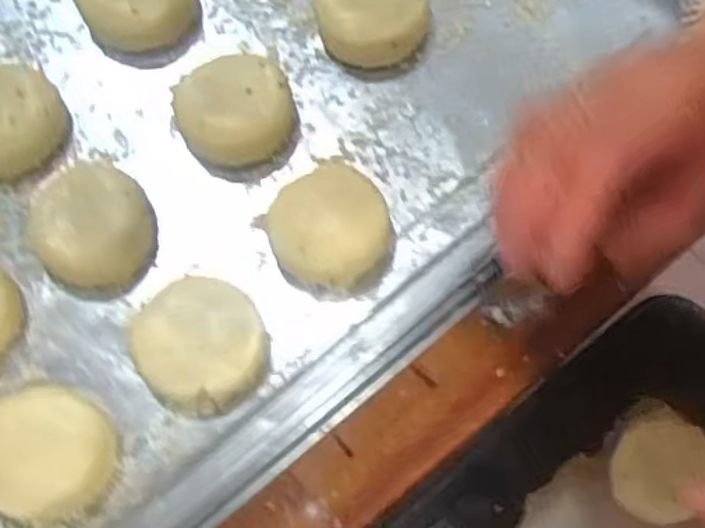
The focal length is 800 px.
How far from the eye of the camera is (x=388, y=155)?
42.6 cm

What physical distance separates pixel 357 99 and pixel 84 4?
0.523 ft

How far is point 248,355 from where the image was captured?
1.226 feet

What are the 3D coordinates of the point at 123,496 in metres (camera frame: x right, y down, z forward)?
(-0.103, 0.105, 0.360)

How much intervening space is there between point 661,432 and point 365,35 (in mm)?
275

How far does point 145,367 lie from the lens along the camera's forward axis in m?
0.368

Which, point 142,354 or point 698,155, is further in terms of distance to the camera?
point 142,354

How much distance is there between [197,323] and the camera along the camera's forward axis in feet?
1.228

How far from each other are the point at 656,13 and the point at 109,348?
34.0 cm

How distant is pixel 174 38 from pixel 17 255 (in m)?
0.145

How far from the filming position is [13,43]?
1.525ft

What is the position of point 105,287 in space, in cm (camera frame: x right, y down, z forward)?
(-12.2, 1.2, 40.2)

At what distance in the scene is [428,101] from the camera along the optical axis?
43.8 centimetres

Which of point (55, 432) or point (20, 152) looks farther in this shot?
point (20, 152)

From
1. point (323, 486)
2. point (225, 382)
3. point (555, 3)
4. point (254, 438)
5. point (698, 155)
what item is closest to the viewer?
point (698, 155)

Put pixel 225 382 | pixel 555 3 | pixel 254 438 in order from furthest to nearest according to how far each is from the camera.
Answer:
pixel 555 3 → pixel 225 382 → pixel 254 438

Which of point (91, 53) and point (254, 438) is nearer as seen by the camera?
point (254, 438)

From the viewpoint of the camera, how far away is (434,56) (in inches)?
17.57

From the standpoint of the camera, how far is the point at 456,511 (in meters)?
0.455

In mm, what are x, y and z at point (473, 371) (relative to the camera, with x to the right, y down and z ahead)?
(65, 58, 431)

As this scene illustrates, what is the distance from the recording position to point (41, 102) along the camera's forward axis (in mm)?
422

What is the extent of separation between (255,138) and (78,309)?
0.123m
